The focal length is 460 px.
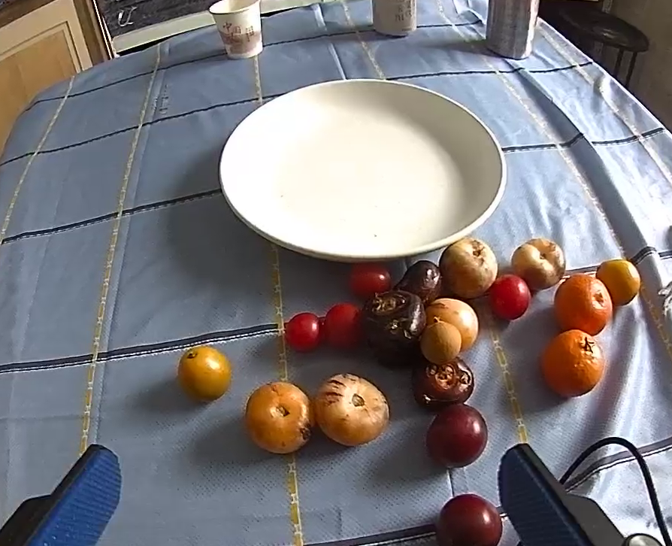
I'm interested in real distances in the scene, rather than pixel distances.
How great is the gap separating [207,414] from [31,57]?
139.2 centimetres

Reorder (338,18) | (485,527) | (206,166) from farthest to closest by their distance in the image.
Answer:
(338,18), (206,166), (485,527)

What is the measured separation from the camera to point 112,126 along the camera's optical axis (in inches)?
21.42

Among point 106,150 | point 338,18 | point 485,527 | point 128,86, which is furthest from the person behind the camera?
point 338,18

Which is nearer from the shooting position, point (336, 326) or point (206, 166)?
point (336, 326)

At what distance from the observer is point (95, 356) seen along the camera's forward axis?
338 mm

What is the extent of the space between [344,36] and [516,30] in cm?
25.3

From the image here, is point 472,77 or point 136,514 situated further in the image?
point 472,77

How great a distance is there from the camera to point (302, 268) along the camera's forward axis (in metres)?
0.377

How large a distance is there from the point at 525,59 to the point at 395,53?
191 mm

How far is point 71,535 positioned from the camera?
74mm

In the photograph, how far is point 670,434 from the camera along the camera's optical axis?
262mm

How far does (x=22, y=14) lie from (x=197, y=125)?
3.667ft

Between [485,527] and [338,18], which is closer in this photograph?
[485,527]

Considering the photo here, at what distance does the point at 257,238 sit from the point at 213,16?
1.265ft

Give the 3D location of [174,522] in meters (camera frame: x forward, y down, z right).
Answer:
(0.258, 0.162, -0.105)

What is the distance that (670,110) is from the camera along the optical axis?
4.489 feet

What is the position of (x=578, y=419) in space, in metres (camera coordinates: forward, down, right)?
(0.283, 0.098, 0.173)

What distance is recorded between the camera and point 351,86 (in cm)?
48.2

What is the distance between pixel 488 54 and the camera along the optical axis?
0.590 metres

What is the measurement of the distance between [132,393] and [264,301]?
126mm

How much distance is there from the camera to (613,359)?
1.007 feet

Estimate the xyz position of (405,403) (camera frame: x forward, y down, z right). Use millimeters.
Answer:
(302, 87, 48)
